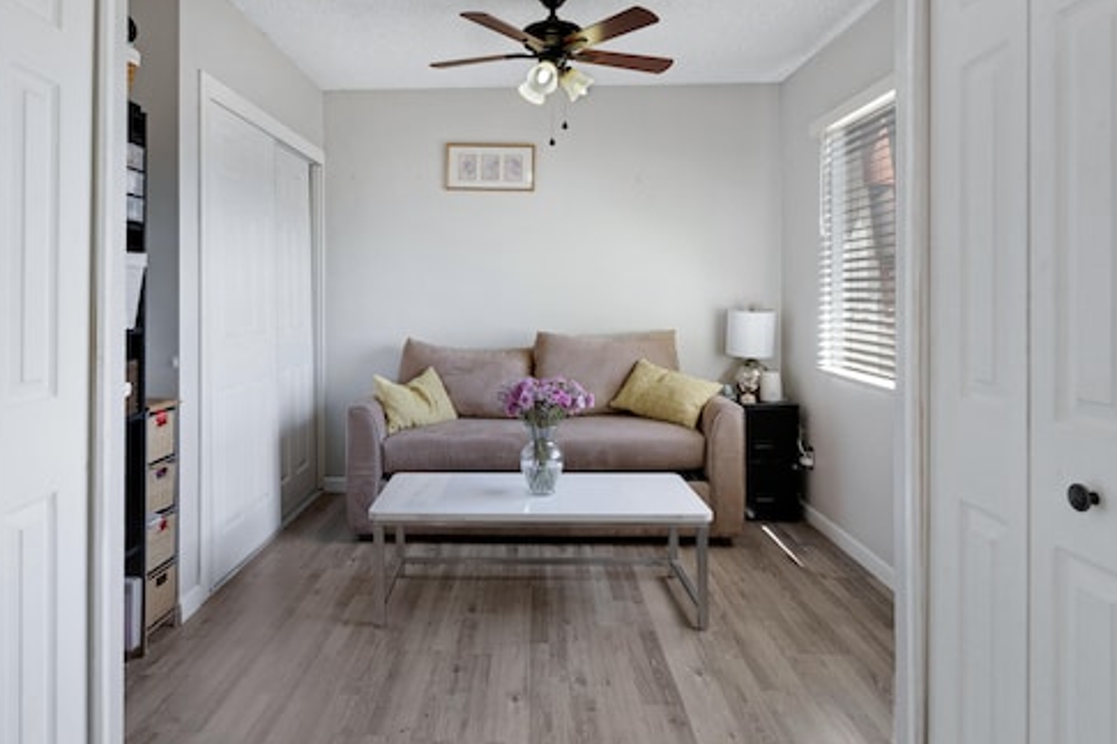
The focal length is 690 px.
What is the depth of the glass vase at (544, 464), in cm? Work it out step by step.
Opposite edges: (542, 425), (542, 496)
True span ≈ 30.2 cm
Span in the image = 496 - 425 = 71 px
Distance = focal length * true span / span in the image = 690 * 30.2 / 71 = 293.5 cm
